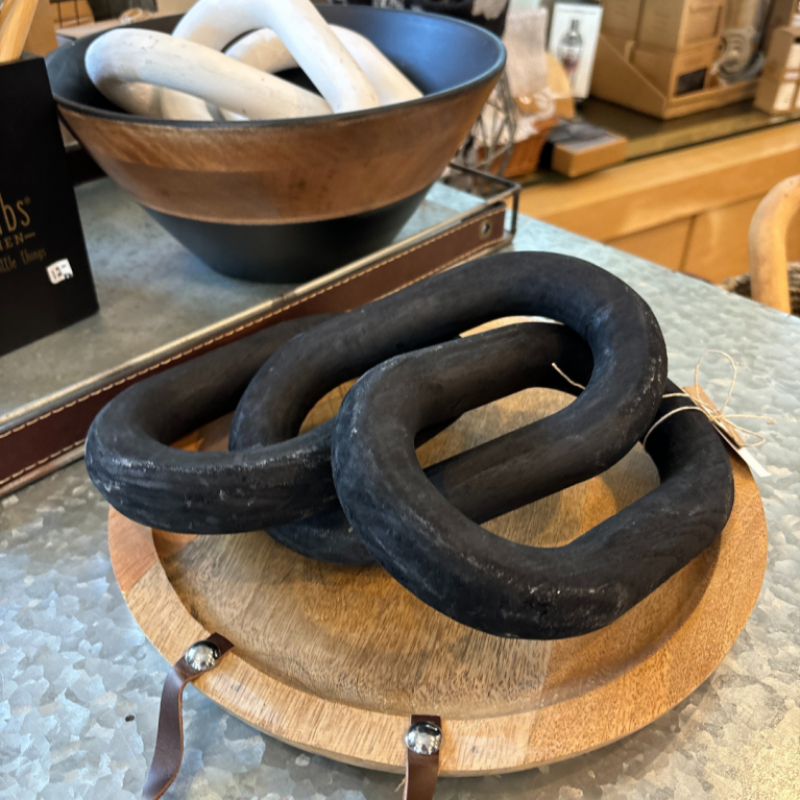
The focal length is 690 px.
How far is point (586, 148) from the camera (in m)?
1.268
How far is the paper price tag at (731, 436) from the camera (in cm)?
43.1
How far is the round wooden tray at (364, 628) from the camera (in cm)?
33.9
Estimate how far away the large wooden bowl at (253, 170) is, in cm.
51.4
